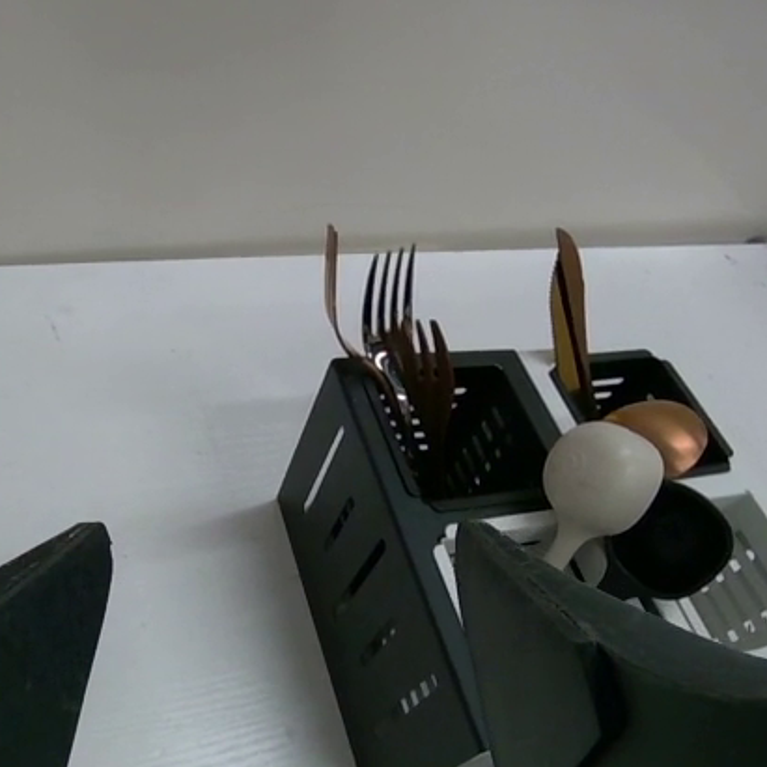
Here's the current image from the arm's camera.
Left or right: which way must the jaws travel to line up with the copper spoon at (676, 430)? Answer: Right for the copper spoon at (676, 430).
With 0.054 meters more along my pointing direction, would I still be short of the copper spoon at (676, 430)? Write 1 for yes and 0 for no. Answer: 1
